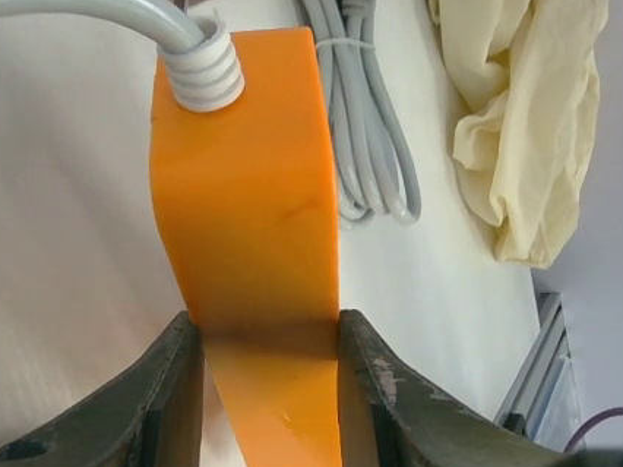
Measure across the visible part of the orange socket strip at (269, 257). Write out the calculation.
Physical span ≈ 3.0 cm
Edges: (172, 267), (337, 251)
Apparent span = √((337 - 172)² + (267 - 251)²) = 166 px
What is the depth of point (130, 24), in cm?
9.3
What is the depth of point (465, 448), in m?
0.07
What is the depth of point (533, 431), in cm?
53.7
